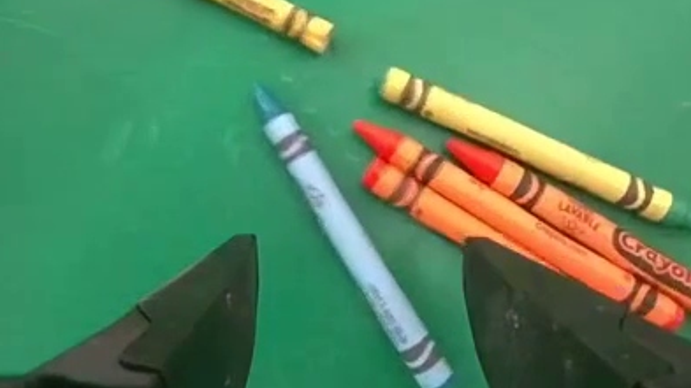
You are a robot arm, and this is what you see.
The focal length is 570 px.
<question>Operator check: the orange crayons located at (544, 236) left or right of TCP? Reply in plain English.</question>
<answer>To center on the orange crayons located at (544, 236), the arm must translate right.</answer>
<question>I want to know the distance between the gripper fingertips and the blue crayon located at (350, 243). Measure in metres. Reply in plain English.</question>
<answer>Right now, the blue crayon located at (350, 243) is 0.03 metres from the gripper tips.</answer>
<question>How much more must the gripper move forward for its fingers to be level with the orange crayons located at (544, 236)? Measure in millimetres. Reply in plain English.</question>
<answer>Along the gripper's pointing direction, the orange crayons located at (544, 236) lies ahead of the fingertips by 28 millimetres.</answer>
